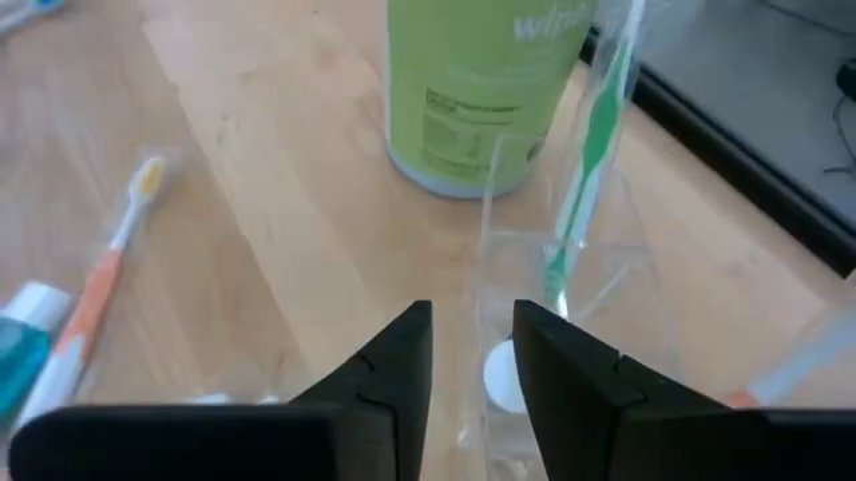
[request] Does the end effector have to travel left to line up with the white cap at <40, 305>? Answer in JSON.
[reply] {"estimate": true}
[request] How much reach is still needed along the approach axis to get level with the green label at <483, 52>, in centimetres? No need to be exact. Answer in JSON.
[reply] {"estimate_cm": 11}
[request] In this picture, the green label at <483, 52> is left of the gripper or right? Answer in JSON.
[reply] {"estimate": "right"}
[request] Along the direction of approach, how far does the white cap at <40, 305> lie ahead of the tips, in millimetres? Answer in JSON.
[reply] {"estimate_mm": 87}
